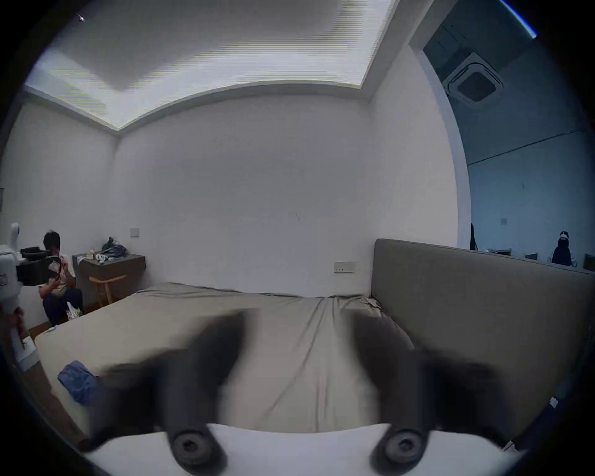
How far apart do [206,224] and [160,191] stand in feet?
2.259

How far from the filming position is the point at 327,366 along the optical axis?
1.972 ft

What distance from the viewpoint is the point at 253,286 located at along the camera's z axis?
4.703 ft

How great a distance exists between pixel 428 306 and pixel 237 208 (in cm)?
145.2

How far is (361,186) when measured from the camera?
1.370 metres

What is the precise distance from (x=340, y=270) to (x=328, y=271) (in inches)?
4.01

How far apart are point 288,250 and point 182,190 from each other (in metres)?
1.142

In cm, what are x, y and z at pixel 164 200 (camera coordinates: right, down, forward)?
(-131.3, -37.2, 139.9)

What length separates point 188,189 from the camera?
1391 mm

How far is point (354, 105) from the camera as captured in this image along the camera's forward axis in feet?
4.334

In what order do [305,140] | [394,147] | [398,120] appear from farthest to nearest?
1. [305,140]
2. [394,147]
3. [398,120]

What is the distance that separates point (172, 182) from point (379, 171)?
1929 millimetres

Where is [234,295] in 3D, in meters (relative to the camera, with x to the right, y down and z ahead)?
(-0.521, 0.469, 1.348)

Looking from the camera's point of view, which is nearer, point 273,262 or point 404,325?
point 404,325

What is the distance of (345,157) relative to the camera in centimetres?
135.9

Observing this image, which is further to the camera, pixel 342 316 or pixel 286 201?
pixel 286 201

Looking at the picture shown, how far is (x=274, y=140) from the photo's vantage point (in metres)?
1.360

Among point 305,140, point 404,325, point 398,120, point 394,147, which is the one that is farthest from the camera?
point 305,140

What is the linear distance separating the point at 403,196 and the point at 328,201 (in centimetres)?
58.7

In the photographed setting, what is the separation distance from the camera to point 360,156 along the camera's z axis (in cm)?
135.5

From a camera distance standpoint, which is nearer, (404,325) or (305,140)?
(404,325)

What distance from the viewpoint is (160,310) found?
88.7cm

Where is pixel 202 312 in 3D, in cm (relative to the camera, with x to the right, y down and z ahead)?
(-62.9, 48.8, 99.7)
